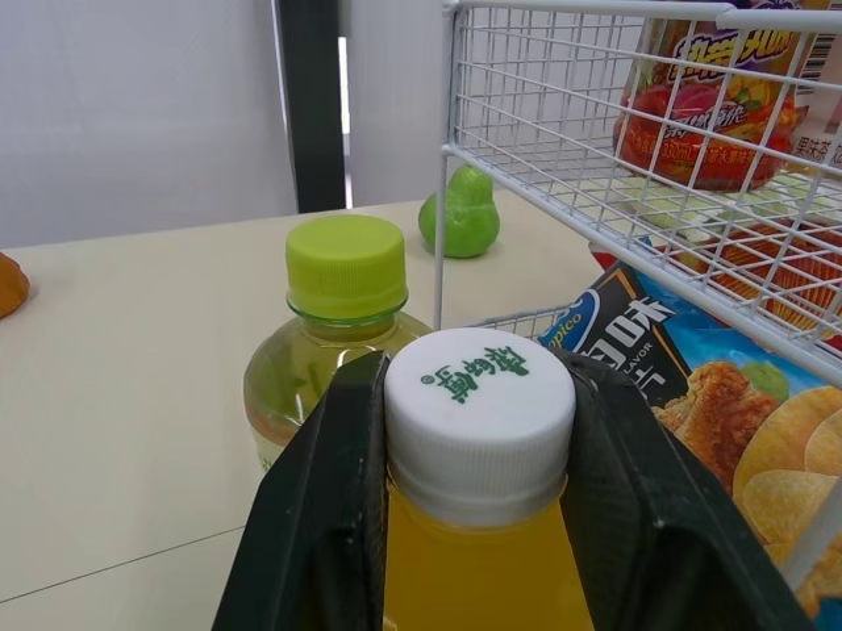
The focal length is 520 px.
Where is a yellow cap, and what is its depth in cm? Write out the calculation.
Location: (346, 270)
Edge pixels: (288, 270), (404, 264)
Span in the image = √((404 − 288)² + (270 − 264)²) = 116 px
Actual span ≈ 2.8 cm
Depth = focal length × actual span / span in the image = 520 × 2.8 / 116 = 12.6 cm
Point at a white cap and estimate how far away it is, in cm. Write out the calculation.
Location: (480, 401)
Edge pixels: (387, 427), (571, 427)
Span in the image = 571 − 387 = 184 px
Actual span ≈ 2.7 cm
Depth = focal length × actual span / span in the image = 520 × 2.7 / 184 = 7.6 cm
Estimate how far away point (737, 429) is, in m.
0.162
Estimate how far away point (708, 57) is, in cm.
17.2
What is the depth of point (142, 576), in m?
0.223
